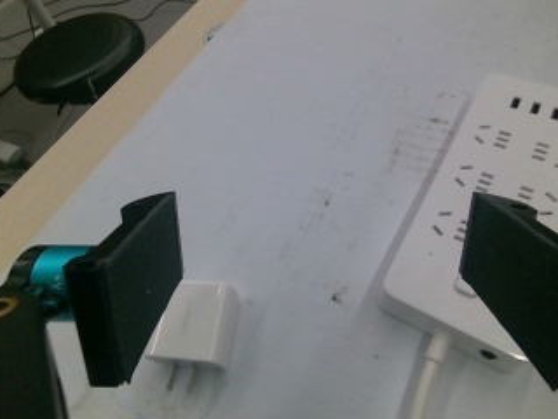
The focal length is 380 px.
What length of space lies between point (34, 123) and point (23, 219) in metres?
1.27

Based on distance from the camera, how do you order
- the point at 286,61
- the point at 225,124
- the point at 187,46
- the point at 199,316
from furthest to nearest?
the point at 187,46 → the point at 286,61 → the point at 225,124 → the point at 199,316

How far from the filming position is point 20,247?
31.5cm

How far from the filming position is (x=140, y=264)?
8.1cm

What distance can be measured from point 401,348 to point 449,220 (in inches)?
3.34

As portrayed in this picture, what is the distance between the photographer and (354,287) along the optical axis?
10.02 inches

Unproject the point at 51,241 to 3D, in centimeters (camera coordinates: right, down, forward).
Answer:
(-18.5, 2.6, 31.1)

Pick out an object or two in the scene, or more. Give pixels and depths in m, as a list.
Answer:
- charger (197, 329): 0.226 m
- strip (503, 175): 0.250 m

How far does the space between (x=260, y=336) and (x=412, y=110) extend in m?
0.23

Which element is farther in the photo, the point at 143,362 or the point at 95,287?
the point at 143,362

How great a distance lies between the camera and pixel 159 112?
37.6cm

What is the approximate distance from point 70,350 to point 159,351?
0.08 metres

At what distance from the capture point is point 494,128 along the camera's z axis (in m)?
0.27

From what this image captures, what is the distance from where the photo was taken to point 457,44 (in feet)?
1.22

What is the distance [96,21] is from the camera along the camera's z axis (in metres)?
0.92

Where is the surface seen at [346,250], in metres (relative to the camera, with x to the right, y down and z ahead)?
(0.048, 0.029, 0.270)

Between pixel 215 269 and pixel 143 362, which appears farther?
pixel 215 269

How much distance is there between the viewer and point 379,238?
27.1 cm
